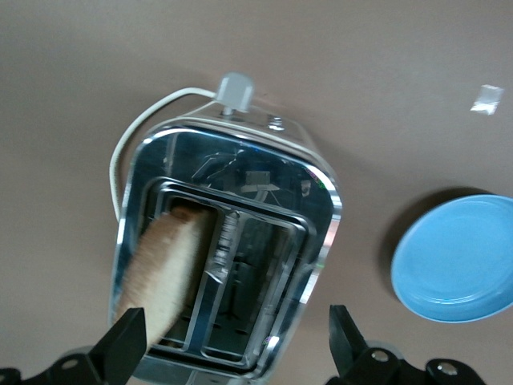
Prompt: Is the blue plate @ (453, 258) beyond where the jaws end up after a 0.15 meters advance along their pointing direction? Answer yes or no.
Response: yes

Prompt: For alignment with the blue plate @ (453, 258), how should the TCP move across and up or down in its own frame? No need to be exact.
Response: right: 0.28 meters, then down: 0.05 meters

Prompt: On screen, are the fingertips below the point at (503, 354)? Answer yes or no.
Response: no

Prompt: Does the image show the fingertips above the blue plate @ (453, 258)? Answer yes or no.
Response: no

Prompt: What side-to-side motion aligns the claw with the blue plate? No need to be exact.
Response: right: 0.28 meters

